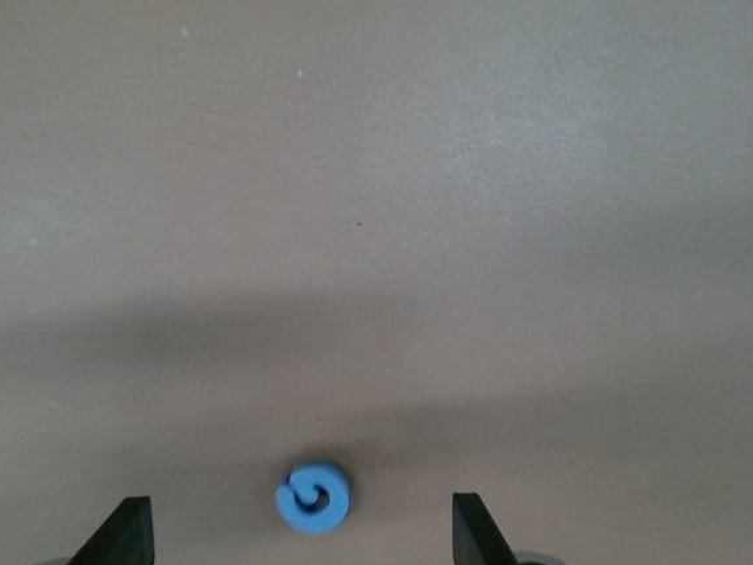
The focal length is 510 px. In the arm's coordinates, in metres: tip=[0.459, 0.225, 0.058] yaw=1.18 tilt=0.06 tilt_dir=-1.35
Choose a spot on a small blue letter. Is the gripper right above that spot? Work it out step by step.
Small blue letter: pixel (312, 495)
Going straight down, the gripper lands at: (318, 429)
Gap right in the image ≈ -0.002 m
Gap up in the image ≈ -0.028 m
Image right, in the arm's axes = (cos(yaw), sin(yaw)) = (cos(1.18), sin(1.18)) = (0.381, 0.925)
Image up, in the arm's axes = (-sin(yaw), cos(yaw)) = (-0.925, 0.381)
Move = gap right × image right + gap up × image up = -0.002 × (0.381, 0.925) + (-0.028) × (-0.925, 0.381) = (0.025, -0.013) m
New position = tip + move = (0.459, 0.225) + (0.025, -0.013) = (0.484, 0.212) m
Distance to move = √(0.025² + (-0.013)²) = 0.028 m
Lined up (within 0.02 m)? 0.028 ≥ 0.02, so no
